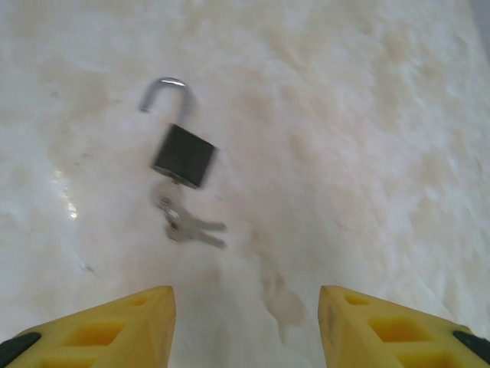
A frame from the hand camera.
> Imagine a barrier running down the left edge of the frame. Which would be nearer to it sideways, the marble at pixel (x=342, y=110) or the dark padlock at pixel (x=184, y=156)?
the dark padlock
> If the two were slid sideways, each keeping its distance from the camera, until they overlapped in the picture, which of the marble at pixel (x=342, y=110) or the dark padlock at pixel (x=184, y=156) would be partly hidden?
the marble
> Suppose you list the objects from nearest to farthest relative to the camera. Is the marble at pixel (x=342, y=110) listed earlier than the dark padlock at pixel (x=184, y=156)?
no
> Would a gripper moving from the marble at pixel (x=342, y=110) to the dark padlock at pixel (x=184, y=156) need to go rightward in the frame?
no
